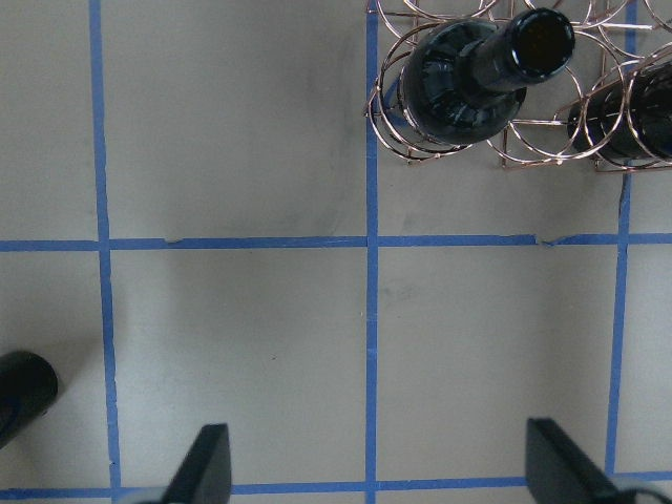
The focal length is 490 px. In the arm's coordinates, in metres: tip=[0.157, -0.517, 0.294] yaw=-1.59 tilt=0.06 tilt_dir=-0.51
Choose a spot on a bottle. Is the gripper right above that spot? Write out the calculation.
Bottle: at (465, 76)
Spot straight below the gripper: (343, 301)
Error right in the image: about 0.055 m
Error up in the image: about 0.142 m
Image right, in the arm's axes = (cos(yaw), sin(yaw)) = (cos(-1.59), sin(-1.59)) = (-0.019, -1.000)
Image up, in the arm's axes = (-sin(yaw), cos(yaw)) = (1.000, -0.019)
Move = error right * image right + error up * image up = 0.055 * (-0.019, -1.000) + 0.142 * (1.000, -0.019) = (0.141, -0.058) m
Target = tip + move = (0.157, -0.517) + (0.141, -0.058) = (0.298, -0.575) m
Distance to move = sqrt(0.141^2 + (-0.058)^2) = 0.152 m
Lined up (within 0.02 m)? 0.152 >= 0.02, so no
